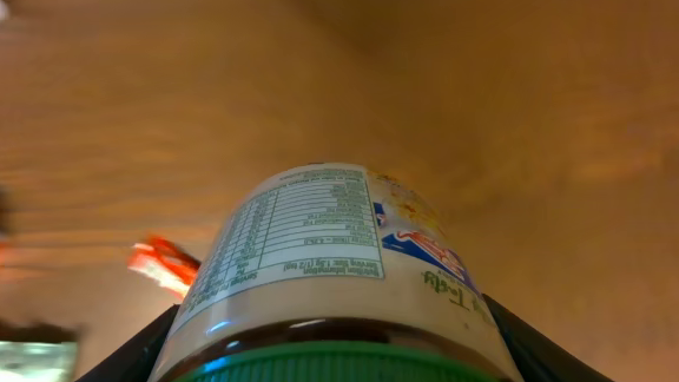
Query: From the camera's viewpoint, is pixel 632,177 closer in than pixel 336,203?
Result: No.
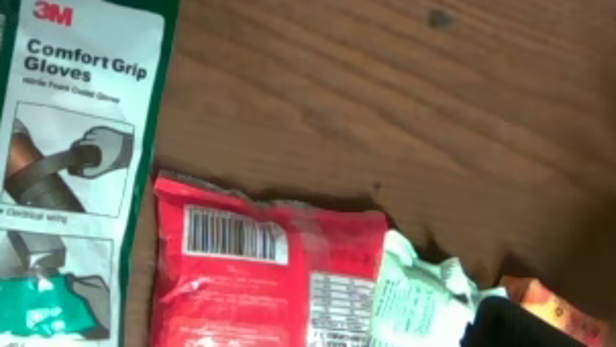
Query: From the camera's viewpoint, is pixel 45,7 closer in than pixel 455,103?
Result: Yes.
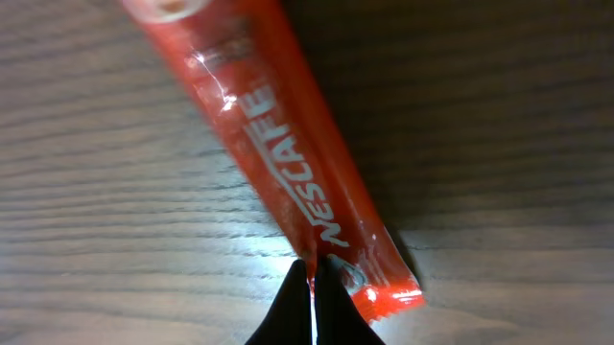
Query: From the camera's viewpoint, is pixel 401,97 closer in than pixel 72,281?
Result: Yes.
